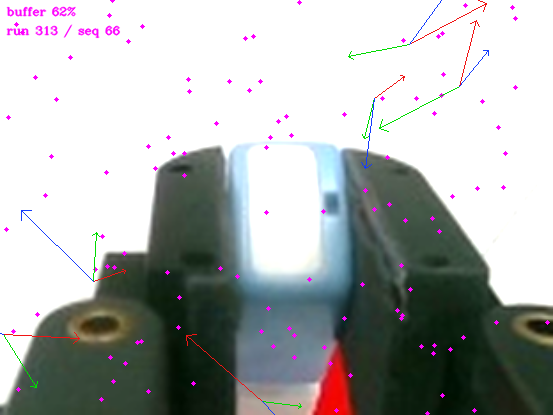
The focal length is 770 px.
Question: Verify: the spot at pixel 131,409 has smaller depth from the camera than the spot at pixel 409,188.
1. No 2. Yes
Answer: 2.

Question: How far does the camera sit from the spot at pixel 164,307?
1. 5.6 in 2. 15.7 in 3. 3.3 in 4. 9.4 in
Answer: 3.

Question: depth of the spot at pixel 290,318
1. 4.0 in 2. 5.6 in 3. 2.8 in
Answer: 1.

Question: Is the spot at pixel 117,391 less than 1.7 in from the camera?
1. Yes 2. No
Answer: 2.

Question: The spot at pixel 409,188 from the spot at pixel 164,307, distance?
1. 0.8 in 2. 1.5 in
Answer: 2.

